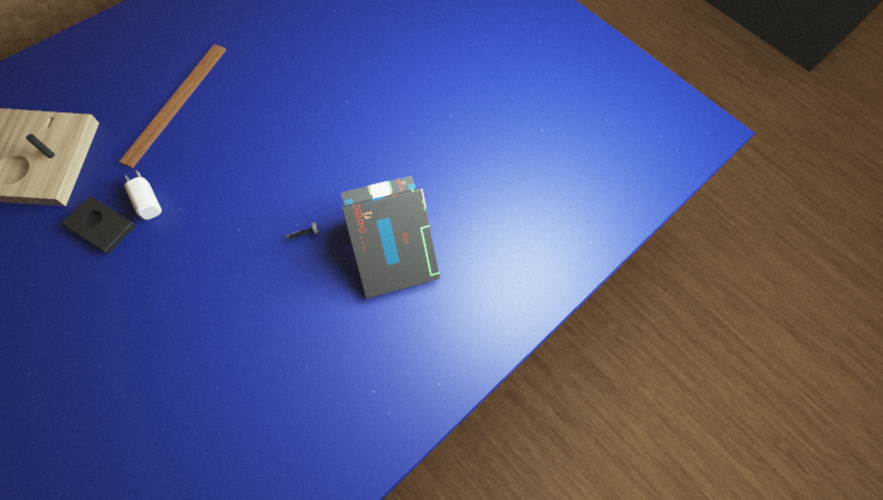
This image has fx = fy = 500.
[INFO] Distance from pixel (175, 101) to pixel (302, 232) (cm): 25.8cm
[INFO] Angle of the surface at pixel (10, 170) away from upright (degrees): 90°
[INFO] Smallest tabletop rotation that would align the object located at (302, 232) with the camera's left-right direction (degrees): 20°
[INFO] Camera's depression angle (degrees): 66°
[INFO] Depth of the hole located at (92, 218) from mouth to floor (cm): 0.7cm
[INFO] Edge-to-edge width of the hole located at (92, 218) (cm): 2.1cm
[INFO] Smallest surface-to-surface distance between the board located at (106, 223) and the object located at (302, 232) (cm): 17.2cm
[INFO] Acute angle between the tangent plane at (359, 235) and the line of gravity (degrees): 46°
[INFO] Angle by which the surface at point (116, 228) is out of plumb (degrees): 89°
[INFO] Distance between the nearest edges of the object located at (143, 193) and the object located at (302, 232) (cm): 14.8cm
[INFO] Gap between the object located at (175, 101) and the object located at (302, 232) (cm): 21.4cm
